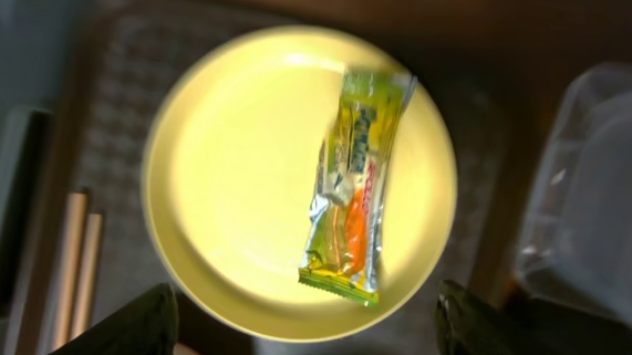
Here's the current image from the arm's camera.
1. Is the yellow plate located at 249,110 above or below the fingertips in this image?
Above
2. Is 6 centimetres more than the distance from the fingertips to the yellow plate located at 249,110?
No
